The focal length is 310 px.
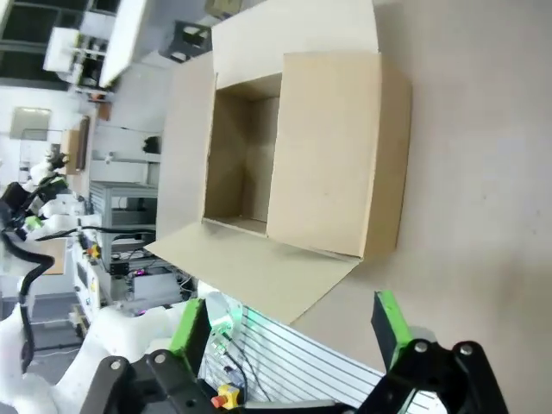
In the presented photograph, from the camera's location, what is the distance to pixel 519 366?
0.283 meters

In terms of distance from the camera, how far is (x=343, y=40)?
0.349 meters

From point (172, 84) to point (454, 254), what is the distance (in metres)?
0.913

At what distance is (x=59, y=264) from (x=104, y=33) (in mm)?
3575

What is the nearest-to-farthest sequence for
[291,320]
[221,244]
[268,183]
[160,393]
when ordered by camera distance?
[160,393], [291,320], [221,244], [268,183]

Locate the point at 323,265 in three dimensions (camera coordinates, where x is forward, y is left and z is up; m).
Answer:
(0.364, -0.055, -0.059)

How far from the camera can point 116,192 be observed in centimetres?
201.1

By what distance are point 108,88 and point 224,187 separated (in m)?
5.033

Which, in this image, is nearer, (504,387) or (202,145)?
(504,387)

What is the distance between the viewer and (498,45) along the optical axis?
0.957ft

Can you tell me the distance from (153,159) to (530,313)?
2.418 meters

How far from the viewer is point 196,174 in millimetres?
784

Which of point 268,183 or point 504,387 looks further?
point 268,183

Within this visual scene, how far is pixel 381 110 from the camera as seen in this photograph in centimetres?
32.6

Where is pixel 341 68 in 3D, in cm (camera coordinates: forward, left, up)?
(33.2, -7.5, 17.3)

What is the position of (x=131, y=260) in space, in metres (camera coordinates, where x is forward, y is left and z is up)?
(2.166, 1.102, -0.342)

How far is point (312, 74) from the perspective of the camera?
0.346 meters

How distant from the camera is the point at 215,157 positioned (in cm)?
57.1

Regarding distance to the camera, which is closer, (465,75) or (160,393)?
(160,393)

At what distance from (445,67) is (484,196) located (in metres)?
0.183

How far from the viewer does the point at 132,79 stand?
3807 millimetres

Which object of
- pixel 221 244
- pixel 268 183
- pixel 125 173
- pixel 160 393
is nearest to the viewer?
pixel 160 393

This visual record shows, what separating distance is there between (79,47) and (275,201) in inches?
207.28
